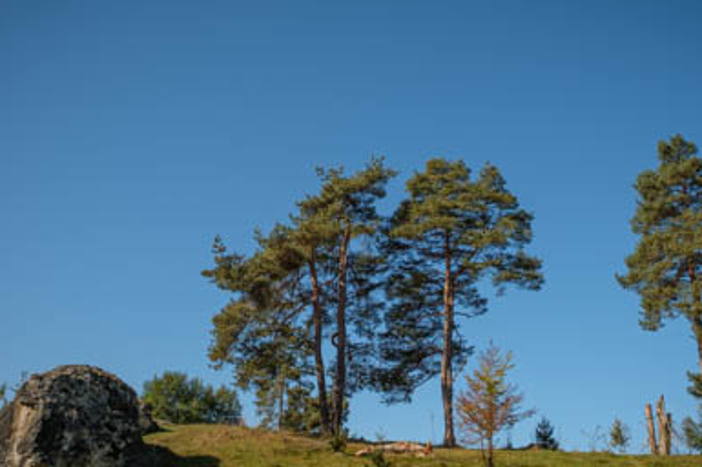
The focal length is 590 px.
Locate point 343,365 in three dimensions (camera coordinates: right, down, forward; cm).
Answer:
(-35, 751, 3330)

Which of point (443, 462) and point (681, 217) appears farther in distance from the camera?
point (681, 217)

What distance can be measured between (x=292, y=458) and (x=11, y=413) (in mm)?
11403

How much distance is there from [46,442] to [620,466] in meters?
22.1

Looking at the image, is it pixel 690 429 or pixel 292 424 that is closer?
pixel 292 424

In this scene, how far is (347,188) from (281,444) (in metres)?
14.6

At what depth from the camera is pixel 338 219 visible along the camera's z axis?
111ft

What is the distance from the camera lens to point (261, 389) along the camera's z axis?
3421 cm

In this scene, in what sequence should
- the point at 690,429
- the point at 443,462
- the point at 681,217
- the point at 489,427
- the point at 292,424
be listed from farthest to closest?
1. the point at 690,429
2. the point at 292,424
3. the point at 681,217
4. the point at 443,462
5. the point at 489,427

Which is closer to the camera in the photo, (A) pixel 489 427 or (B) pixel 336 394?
(A) pixel 489 427

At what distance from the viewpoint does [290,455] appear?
26474 millimetres

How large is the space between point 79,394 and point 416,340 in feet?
57.7

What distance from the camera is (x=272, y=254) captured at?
108 ft

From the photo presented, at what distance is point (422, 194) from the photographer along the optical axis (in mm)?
36083

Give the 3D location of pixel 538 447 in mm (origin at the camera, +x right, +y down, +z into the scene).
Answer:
(10430, 11894, 31655)

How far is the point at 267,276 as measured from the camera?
3333 cm

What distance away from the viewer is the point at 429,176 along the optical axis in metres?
35.9

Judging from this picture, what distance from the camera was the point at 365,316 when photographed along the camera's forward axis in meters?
35.4

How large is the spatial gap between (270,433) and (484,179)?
18976 mm

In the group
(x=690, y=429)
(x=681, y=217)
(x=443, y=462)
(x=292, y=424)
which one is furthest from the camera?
(x=690, y=429)

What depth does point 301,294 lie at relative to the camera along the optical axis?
3473cm

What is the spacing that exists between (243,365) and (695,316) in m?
24.2

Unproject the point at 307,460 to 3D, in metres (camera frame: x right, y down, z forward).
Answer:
(-1.82, 9.72, 25.18)
